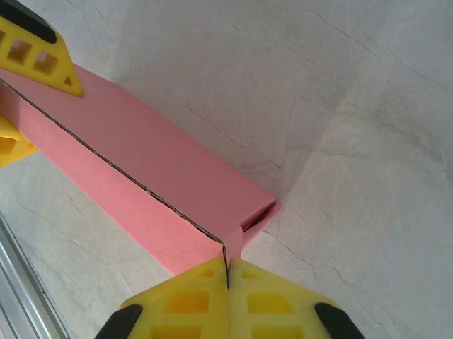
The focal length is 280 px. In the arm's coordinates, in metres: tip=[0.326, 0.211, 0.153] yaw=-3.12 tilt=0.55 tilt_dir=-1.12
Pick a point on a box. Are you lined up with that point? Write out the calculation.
Box: at (141, 162)
Where the gripper would land: (270, 218)
Error right in the image ≈ -0.041 m
Error up in the image ≈ 0.040 m
Image right, in the arm's axes = (cos(yaw), sin(yaw)) = (cos(-3.12), sin(-3.12)) = (-1.000, -0.022)
Image up, in the arm's axes = (-sin(yaw), cos(yaw)) = (0.022, -1.000)
Move = error right * image right + error up * image up = -0.041 * (-1.000, -0.022) + 0.040 * (0.022, -1.000) = (0.042, -0.039) m
Goal = tip + move = (0.326, 0.211) + (0.042, -0.039) = (0.368, 0.172) m
Distance to move = sqrt(0.042^2 + (-0.039)^2) = 0.057 m
Lined up (within 0.02 m)? 0.057 >= 0.02, so no
